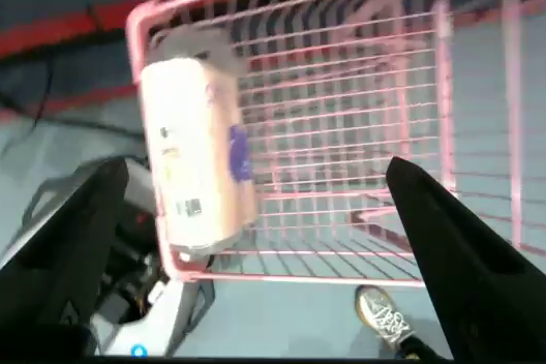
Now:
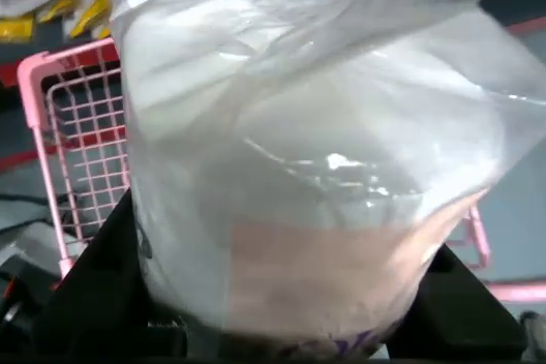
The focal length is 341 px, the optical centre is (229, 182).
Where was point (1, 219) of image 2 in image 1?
[95, 148]
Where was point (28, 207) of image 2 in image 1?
[118, 140]
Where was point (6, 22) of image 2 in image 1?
out of view
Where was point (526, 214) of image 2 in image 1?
out of view
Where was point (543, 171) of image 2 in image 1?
out of view
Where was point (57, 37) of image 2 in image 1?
out of view
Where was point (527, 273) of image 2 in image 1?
out of view
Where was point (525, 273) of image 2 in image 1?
out of view
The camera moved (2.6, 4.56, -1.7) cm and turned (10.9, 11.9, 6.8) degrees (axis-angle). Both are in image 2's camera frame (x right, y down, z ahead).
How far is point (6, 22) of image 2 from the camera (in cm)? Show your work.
In image 1: out of view, so can't triangulate
Depth by eye ≈ 57.8 cm
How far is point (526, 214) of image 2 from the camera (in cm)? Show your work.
In image 1: out of view, so can't triangulate
Depth by eye ≈ 121.9 cm
